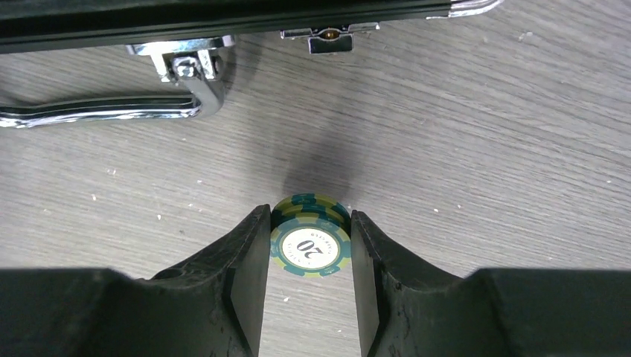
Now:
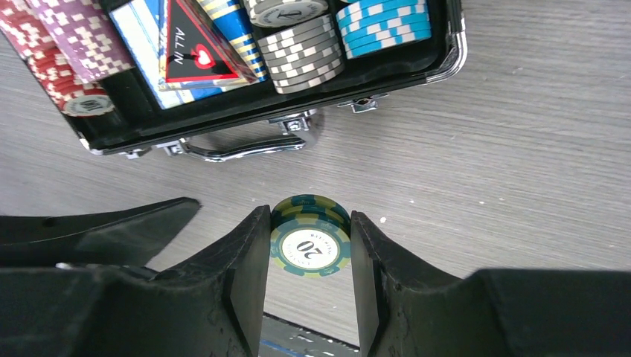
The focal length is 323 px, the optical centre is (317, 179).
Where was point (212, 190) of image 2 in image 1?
[8, 180]
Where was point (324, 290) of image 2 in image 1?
hidden
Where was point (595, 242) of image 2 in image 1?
[537, 255]
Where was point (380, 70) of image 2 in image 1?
out of view
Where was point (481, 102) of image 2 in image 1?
[470, 75]
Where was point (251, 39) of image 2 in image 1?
out of view
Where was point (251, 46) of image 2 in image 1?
out of view
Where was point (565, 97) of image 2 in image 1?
[565, 83]
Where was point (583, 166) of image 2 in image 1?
[555, 170]
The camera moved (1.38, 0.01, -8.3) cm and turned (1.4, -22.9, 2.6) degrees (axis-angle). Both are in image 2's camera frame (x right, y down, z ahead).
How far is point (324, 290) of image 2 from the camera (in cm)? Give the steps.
Same point in image 1: hidden, so can't triangulate
Depth by eye ~ 32.5 cm
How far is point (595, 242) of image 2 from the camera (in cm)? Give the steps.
Same point in image 1: (537, 255)
Lens distortion: small
Without the rotation = (537, 255) rotated by (-1.4, 22.9, -2.6) degrees = (828, 287)
Disparity in x = 828 - 595 = 233 px
Pixels from centre = 828 - 317 = 511 px
Depth = (focal length * move right - pixels from centre * move ahead) / disparity = (323 * 1.38 - 511 * (-8.3)) / 233 = (445.74 - (-4241.3)) / 233 = 4687.04 / 233 = 20.1 cm
